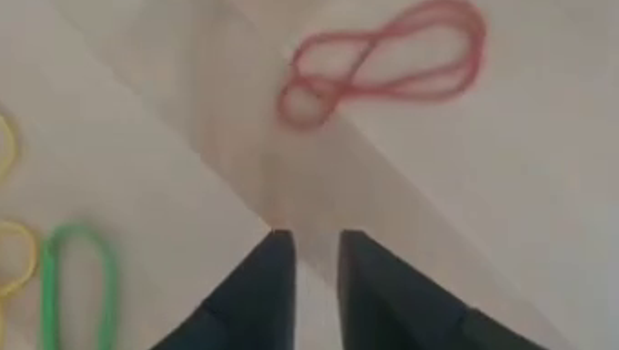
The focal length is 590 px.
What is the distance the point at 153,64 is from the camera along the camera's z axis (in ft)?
0.702

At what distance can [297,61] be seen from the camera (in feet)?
0.719

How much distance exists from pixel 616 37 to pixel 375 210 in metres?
0.112

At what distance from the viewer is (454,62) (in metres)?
0.225

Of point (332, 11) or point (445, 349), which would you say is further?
point (332, 11)

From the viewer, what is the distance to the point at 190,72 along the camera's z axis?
0.215m

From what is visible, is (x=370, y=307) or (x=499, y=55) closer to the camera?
(x=370, y=307)

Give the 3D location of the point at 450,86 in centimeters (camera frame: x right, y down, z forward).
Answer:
(5.2, -3.3, 22.5)

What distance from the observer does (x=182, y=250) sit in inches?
8.53

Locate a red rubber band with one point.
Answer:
(383, 62)

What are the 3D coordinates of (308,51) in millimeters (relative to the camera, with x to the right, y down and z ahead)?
(-1, -46, 220)

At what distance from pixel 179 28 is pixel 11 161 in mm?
79

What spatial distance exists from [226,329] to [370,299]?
2.6cm

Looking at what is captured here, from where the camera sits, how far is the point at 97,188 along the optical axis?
213 mm

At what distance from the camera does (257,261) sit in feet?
0.302

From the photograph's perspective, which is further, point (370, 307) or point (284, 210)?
point (284, 210)

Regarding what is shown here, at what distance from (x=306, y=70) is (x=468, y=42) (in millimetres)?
62

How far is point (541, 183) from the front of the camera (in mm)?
230
